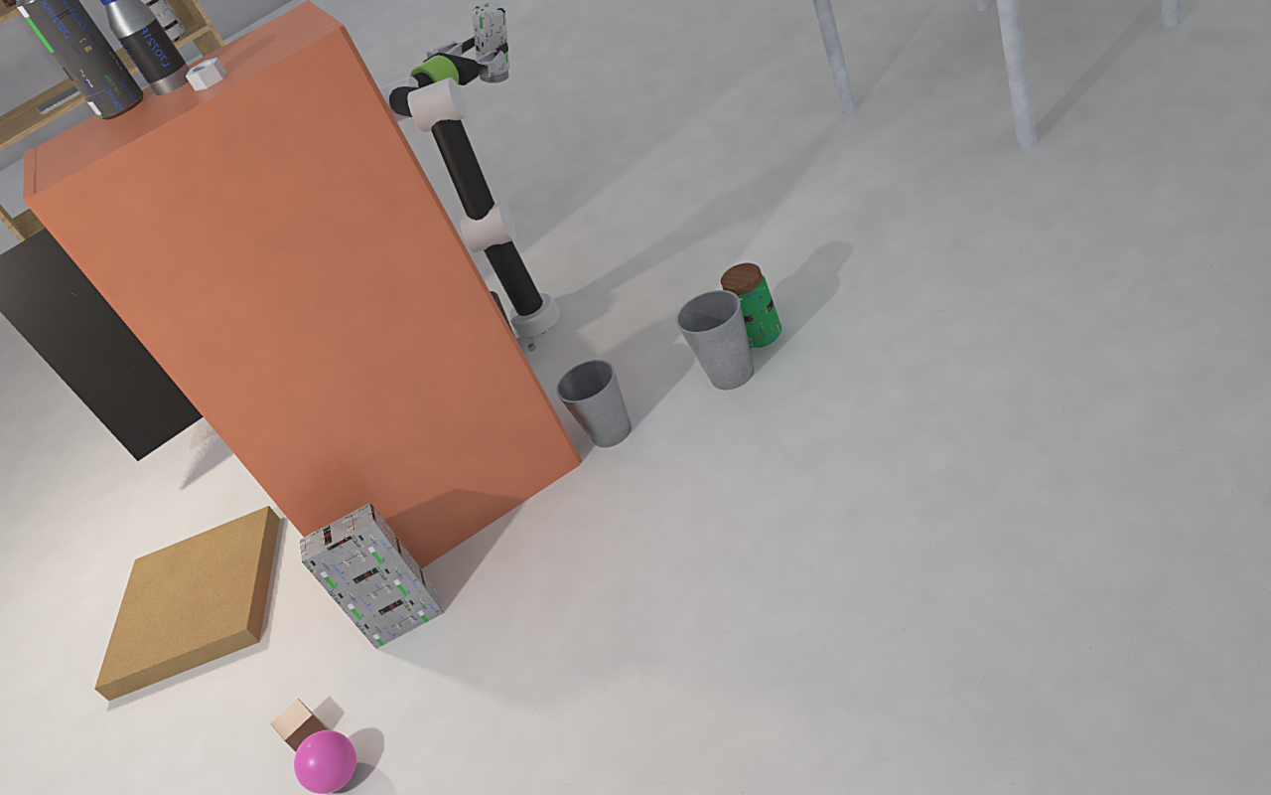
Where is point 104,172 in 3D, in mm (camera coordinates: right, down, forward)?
(-513, -218, 1017)

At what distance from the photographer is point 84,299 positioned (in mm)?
1550

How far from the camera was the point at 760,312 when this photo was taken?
1.45m

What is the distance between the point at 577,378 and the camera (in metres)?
1.45

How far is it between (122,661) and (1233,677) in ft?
4.34

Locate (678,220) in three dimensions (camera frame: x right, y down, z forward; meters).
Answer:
(0.075, -0.310, 1.836)

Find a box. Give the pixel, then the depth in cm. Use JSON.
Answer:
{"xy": [191, 603], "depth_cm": 146.6}

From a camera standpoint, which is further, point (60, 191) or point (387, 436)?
point (387, 436)

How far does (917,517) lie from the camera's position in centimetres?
116.7

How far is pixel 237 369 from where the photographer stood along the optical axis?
45.79 inches

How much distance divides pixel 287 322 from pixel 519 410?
0.32 m

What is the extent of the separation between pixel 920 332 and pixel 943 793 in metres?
0.65

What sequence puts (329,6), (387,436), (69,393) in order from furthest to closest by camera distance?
1. (329,6)
2. (69,393)
3. (387,436)

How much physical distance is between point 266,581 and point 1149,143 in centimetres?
141.1

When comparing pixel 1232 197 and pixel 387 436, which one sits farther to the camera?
pixel 1232 197

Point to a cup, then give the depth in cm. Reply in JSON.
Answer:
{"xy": [719, 343], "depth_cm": 138.1}

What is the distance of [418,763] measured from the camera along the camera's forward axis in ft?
3.80

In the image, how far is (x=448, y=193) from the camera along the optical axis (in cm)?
227.1

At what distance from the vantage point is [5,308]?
1.50 m
